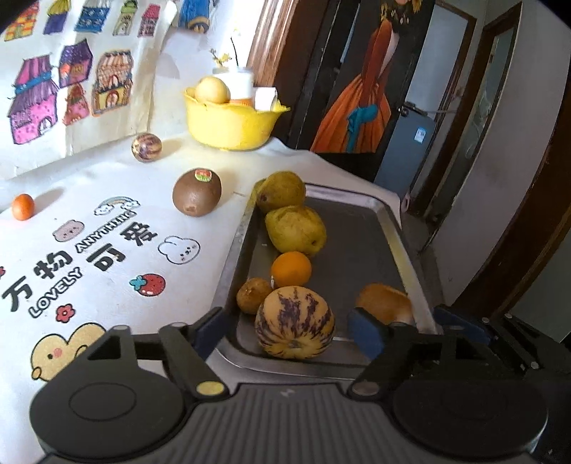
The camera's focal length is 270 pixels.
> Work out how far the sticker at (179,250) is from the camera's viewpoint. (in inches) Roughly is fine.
9 inches
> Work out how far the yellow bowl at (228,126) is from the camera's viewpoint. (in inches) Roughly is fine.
16 inches
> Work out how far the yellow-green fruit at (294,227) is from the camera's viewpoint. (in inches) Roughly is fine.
10 inches
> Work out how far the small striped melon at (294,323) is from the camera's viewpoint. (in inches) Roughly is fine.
6 inches
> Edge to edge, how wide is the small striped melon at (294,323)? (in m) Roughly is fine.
0.05 meters
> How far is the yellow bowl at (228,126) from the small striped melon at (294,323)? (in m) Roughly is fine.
0.38 meters
